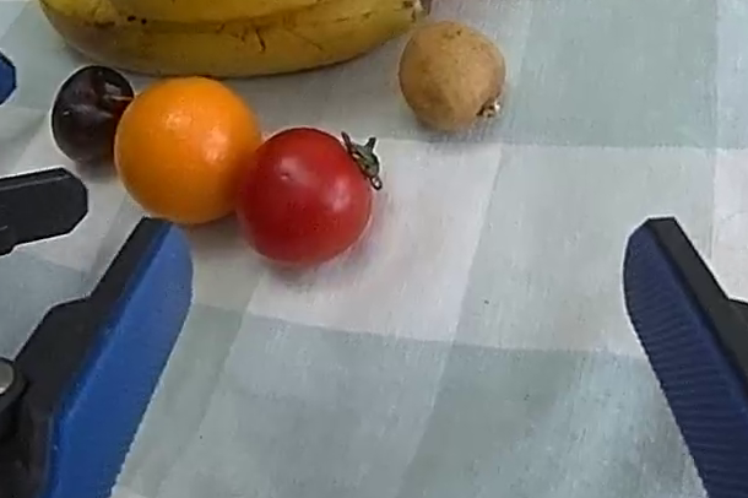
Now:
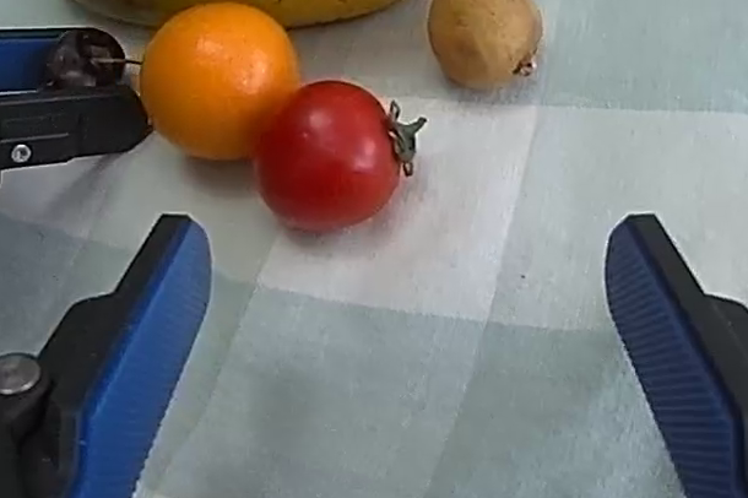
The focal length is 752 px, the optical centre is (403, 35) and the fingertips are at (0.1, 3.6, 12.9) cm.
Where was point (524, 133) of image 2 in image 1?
[488, 170]
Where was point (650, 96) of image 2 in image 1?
[606, 134]
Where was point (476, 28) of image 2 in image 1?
[441, 76]
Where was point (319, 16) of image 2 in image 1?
[300, 63]
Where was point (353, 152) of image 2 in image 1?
[328, 192]
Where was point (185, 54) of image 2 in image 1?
[155, 126]
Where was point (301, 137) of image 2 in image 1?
[279, 181]
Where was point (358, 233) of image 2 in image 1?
[336, 266]
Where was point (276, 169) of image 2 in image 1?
[257, 210]
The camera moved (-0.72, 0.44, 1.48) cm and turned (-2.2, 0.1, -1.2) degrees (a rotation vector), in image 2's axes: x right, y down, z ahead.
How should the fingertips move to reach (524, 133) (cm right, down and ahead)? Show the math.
In image 1: (488, 170)
Lens distortion: small
Without the rotation = (488, 170) rotated by (2.2, -0.1, 1.2) degrees = (484, 142)
Shift in x = 484 - 524 = -40 px
Pixels from centre = 484 - 403 = 81 px
Depth = (focal length · move right - pixels from centre · move ahead) / shift = (752 · (-0.72) - 81 · 1.48) / (-40) = (-541.44 - 119.88) / (-40) = -661.32 / (-40) = 16.5 cm
Right of the camera = (x - centre x) · depth / focal length = (524 - 403) · 16.5 / 752 = 2.7 cm
Down from the camera = (y - centre y) · depth / focal length = (133 - 35) · 16.5 / 752 = 2.2 cm
From the fingertips = (right, down, depth) - fingertips = (2.7, 2.2, 16.5) - (0.1, 3.6, 12.9) = (2.6, -1.4, 3.6) cm
Is that point where the fingertips would close? no
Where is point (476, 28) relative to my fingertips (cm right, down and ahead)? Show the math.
In image 1: (441, 76)
Lens distortion: small
Without the rotation = (441, 76) rotated by (2.2, -0.1, 1.2) degrees = (439, 48)
Shift in x = 439 - 476 = -37 px
Pixels from centre = 439 - 403 = 36 px
Depth = (focal length · move right - pixels from centre · move ahead) / shift = (752 · (-0.72) - 36 · 1.48) / (-37) = (-541.44 - 53.28) / (-37) = -594.72 / (-37) = 16.1 cm
Right of the camera = (x - centre x) · depth / focal length = (476 - 403) · 16.1 / 752 = 1.6 cm
Down from the camera = (y - centre y) · depth / focal length = (28 - 35) · 16.1 / 752 = -0.1 cm
From the fingertips = (right, down, depth) - fingertips = (1.6, -0.1, 16.1) - (0.1, 3.6, 12.9) = (1.5, -3.7, 3.2) cm
Is that point where the fingertips would close? no
